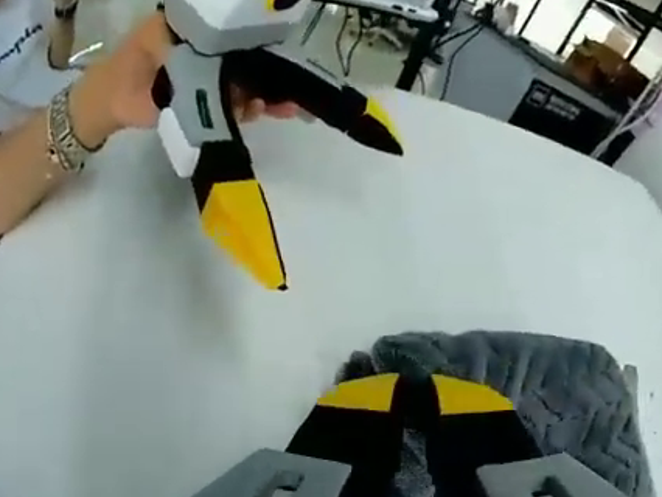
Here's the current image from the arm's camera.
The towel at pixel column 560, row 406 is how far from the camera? 0.141 m
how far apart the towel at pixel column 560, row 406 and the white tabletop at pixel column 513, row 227 0.217 m
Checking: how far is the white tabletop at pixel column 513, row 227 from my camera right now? 0.311 m
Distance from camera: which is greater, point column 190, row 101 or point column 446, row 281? point column 446, row 281
